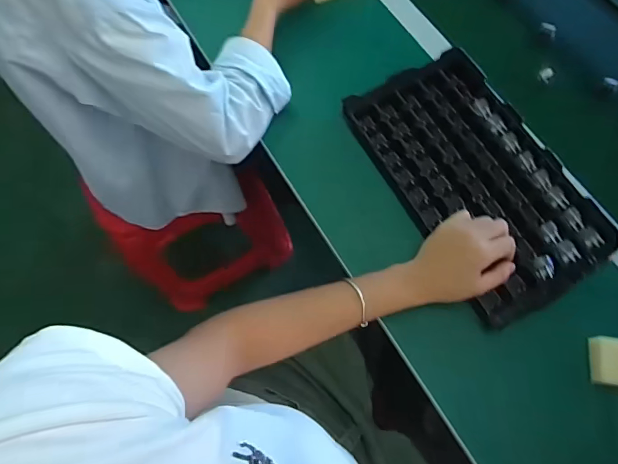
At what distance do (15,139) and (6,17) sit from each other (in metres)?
1.144

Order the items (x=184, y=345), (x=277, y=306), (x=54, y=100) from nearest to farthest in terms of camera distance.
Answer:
1. (x=184, y=345)
2. (x=277, y=306)
3. (x=54, y=100)

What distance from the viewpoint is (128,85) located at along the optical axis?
0.482 metres

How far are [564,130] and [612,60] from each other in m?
0.181

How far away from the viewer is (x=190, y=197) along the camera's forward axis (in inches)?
31.63

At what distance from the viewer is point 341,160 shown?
0.606 m

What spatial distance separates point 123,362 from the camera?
27.6 centimetres

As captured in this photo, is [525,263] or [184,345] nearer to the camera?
[184,345]

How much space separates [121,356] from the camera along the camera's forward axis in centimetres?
27.8

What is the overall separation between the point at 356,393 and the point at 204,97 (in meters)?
0.460

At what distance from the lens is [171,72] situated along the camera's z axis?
18.02 inches

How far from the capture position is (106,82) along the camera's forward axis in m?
0.487

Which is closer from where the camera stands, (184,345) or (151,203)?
(184,345)

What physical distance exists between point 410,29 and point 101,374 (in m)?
0.624

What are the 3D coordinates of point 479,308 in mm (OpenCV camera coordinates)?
(202, 90, 477)

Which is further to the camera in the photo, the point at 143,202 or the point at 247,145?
the point at 143,202

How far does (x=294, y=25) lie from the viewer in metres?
0.680

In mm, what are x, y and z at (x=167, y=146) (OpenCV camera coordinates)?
(-220, -134, 678)

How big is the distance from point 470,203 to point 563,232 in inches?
4.70

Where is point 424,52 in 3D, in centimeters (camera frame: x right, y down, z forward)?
(17.5, -27.2, 61.8)

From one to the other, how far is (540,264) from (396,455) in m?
0.329

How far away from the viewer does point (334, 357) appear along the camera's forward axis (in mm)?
628

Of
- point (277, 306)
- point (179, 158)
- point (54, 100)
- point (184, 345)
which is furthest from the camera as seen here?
point (179, 158)
